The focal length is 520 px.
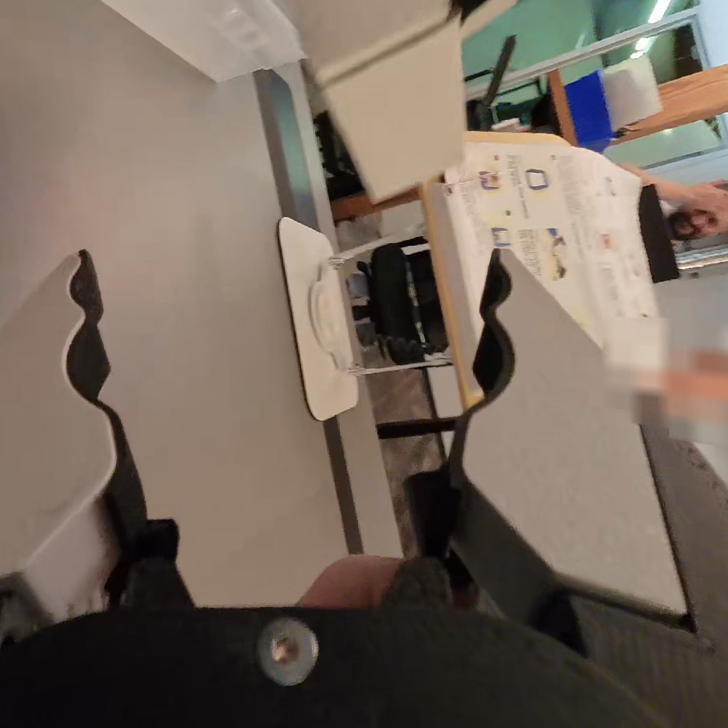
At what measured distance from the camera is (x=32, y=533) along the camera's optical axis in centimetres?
6.2

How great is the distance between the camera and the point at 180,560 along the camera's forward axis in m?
0.32

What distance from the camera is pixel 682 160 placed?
3.65 meters

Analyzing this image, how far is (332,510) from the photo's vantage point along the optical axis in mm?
562

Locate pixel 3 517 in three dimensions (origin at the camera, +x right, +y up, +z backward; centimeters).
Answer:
(-4.6, -1.9, -6.2)

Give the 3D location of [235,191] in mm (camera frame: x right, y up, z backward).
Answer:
(-123, 166, -461)

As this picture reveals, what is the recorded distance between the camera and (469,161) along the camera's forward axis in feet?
1.82

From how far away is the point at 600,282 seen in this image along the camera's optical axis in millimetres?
622

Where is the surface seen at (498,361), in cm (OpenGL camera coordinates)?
(2.5, 0.2, -10.3)

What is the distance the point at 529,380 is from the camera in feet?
0.30

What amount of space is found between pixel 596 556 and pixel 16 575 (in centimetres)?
6.8

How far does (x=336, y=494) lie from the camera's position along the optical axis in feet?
1.88

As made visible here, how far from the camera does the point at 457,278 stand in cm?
51.7
